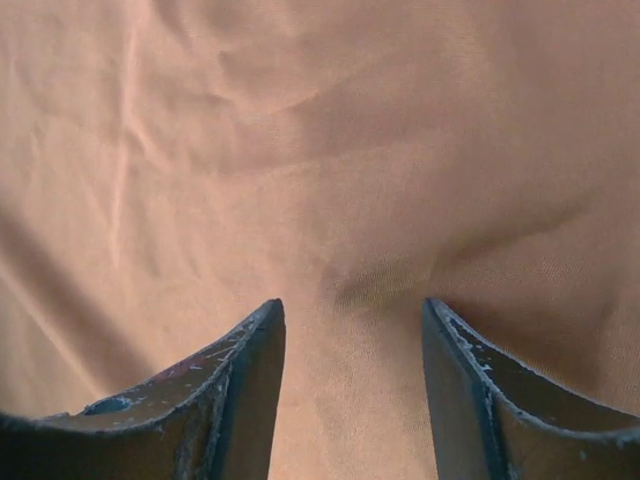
Which one's further back, the surface at (53, 245) or the surface at (432, 176)?
The surface at (53, 245)

Determine whether the surface at (603, 76) or the surface at (80, 194) is closer to the camera.
The surface at (603, 76)

Can you tell how far the surface at (308, 63) is from the camera?
6.3 in

Depth-wise, which is further back, the surface at (44, 309) or the surface at (600, 377)?
The surface at (44, 309)

